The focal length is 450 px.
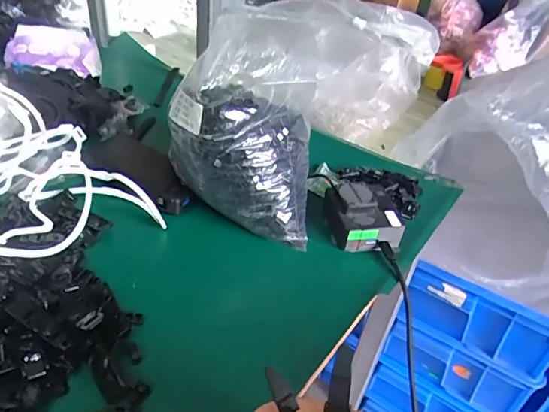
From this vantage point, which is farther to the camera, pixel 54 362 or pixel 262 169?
pixel 262 169

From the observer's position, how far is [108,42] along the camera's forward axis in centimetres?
95.5

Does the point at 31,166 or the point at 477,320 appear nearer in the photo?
the point at 31,166

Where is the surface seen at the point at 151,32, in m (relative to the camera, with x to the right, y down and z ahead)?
(-0.356, -0.502, 1.314)

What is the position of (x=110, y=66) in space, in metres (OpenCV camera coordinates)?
(-0.349, -0.297, 0.968)

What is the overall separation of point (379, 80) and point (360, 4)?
0.574 feet

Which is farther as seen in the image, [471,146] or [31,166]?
[471,146]

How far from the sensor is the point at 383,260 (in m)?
0.491

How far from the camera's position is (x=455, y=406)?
90.1 centimetres

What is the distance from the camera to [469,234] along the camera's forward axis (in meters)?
0.991

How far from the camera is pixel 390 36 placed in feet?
3.344

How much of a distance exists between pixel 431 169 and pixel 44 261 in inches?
28.14

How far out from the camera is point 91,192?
0.509 metres

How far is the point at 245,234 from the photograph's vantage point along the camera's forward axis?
0.504 m

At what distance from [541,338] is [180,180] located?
612mm

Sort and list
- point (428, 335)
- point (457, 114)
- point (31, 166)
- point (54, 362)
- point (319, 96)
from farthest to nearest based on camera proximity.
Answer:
point (319, 96)
point (428, 335)
point (457, 114)
point (31, 166)
point (54, 362)

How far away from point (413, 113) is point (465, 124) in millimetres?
396

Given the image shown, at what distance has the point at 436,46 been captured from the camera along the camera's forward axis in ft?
3.650

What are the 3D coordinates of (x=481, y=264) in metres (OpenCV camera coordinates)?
(0.456, 0.128, 1.000)

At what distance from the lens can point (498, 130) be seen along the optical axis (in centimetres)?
61.2

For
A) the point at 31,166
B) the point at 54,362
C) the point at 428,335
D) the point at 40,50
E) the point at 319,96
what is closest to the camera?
the point at 54,362

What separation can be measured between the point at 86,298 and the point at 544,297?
0.663m

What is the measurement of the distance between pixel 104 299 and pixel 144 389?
9.6 centimetres
